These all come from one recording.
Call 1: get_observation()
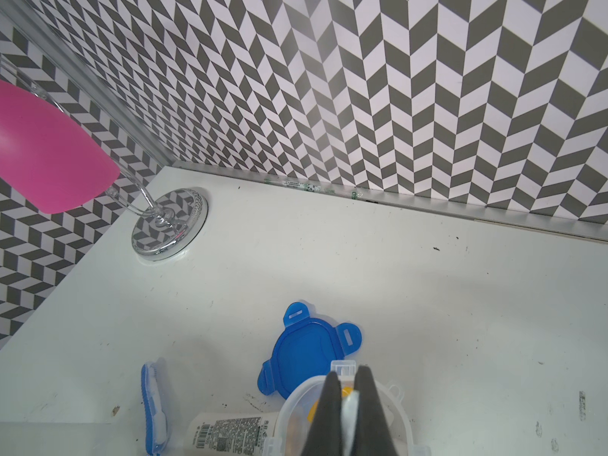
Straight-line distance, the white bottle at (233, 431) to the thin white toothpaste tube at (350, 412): 10.5 inches.
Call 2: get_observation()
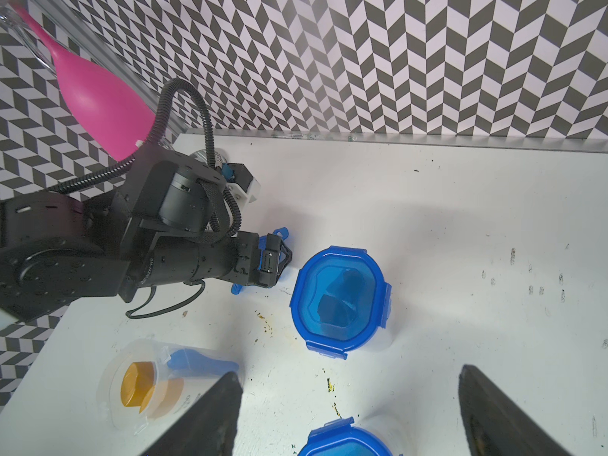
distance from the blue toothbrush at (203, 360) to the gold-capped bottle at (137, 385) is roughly 2.6 inches
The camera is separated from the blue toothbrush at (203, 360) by 12.8 inches.
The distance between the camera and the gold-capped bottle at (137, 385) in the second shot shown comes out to 11.7 inches.
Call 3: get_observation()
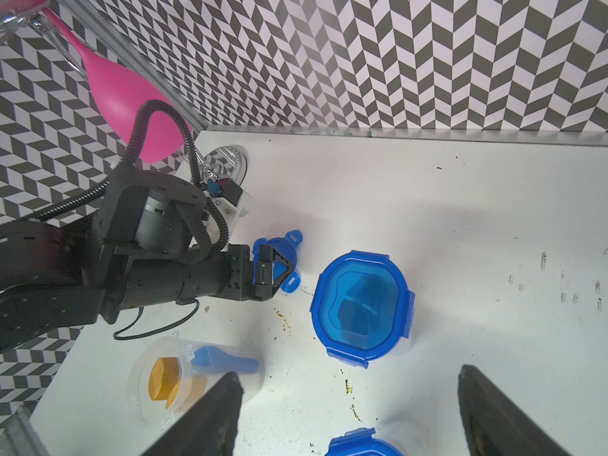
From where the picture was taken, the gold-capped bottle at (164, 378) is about 12.1 inches away.
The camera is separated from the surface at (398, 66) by 14.4 inches.
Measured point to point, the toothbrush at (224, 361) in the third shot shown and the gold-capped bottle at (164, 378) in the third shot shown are 2.6 inches apart.
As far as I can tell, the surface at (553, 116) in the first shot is 8.4 inches from the camera.
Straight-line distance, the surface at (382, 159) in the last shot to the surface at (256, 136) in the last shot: 12.6 inches.
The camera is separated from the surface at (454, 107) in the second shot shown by 14.5 inches.
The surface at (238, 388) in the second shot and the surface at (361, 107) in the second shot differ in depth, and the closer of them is the surface at (238, 388) in the second shot.
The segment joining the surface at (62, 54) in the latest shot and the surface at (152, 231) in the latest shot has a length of 12.0 inches.
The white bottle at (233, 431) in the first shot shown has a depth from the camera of 10.5 inches.
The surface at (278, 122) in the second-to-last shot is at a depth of 22.5 inches.
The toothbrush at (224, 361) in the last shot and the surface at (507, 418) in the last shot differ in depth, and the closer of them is the surface at (507, 418) in the last shot.
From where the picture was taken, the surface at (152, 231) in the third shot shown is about 10.0 inches away.
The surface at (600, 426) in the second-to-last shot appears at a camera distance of 7.8 inches.
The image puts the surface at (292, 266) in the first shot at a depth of 14.7 inches.
